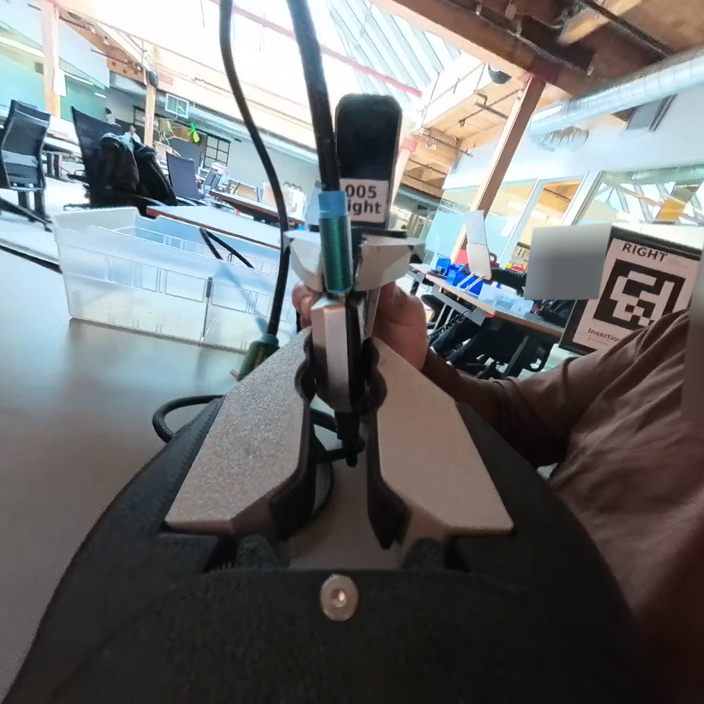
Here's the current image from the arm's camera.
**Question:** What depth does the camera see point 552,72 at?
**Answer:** about 3.693 m

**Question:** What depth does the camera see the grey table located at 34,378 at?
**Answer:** about 0.244 m

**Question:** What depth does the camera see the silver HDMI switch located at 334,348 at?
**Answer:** about 0.114 m

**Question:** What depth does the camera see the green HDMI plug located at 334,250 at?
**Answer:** about 0.111 m

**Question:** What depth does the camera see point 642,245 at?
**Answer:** about 0.799 m

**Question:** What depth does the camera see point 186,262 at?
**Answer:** about 0.339 m

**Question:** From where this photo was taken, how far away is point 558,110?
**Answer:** about 3.920 m

